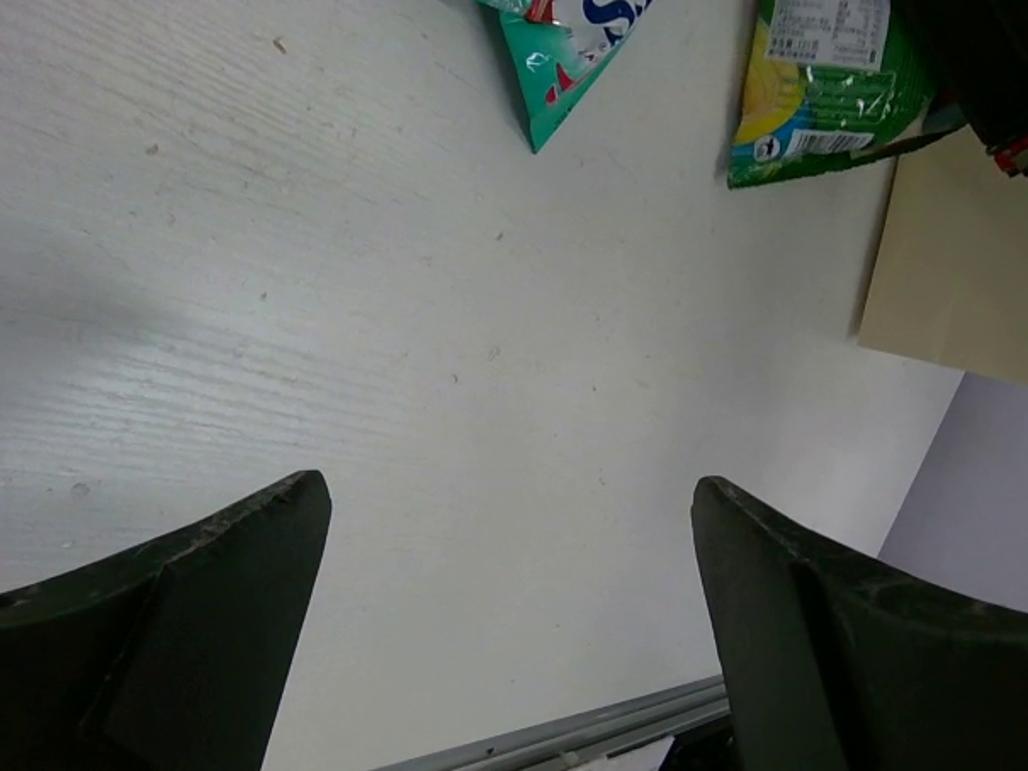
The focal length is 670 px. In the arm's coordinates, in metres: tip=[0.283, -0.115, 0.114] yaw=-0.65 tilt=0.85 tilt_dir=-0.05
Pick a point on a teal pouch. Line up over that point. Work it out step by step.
Teal pouch: pixel (570, 51)
Going straight down, the gripper lands at: (309, 369)
Error right in the picture ≈ 0.090 m
Error up in the picture ≈ 0.092 m
Picture right, in the arm's axes = (cos(yaw), sin(yaw)) = (cos(-0.65), sin(-0.65)) = (0.796, -0.605)
Picture up, in the arm's axes = (-sin(yaw), cos(yaw)) = (0.605, 0.796)
Move = error right × picture right + error up × picture up = 0.090 × (0.796, -0.605) + 0.092 × (0.605, 0.796) = (0.127, 0.019) m
Target = tip + move = (0.283, -0.115) + (0.127, 0.019) = (0.410, -0.096) m
Length of the move = √(0.127² + 0.019²) = 0.128 m
Lined up to begin with (within 0.02 m)? 0.128 ≥ 0.02, so no
